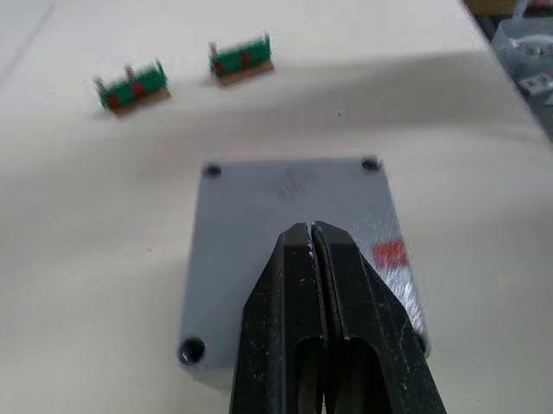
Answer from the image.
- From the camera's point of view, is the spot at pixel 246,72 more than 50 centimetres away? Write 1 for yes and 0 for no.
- 0
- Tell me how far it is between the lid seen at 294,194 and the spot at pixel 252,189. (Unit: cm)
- about 1.5 centimetres
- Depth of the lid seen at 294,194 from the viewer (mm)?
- about 121 millimetres
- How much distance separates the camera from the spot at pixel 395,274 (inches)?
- about 3.9 inches
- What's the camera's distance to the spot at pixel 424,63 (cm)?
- about 25.4 centimetres
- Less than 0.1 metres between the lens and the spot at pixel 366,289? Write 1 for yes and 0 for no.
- 1
